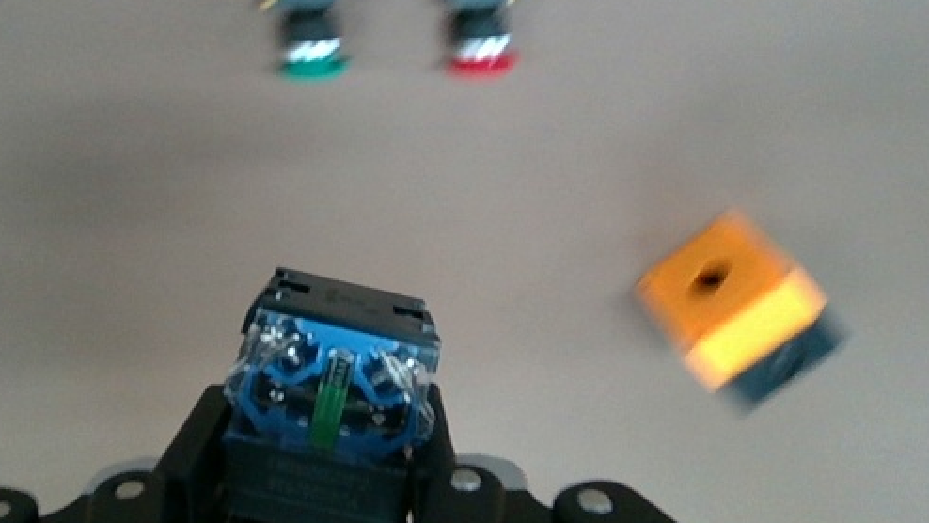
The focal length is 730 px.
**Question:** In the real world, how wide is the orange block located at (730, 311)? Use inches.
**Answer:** 3.2 in

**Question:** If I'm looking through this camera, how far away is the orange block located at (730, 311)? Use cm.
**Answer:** 40.9 cm

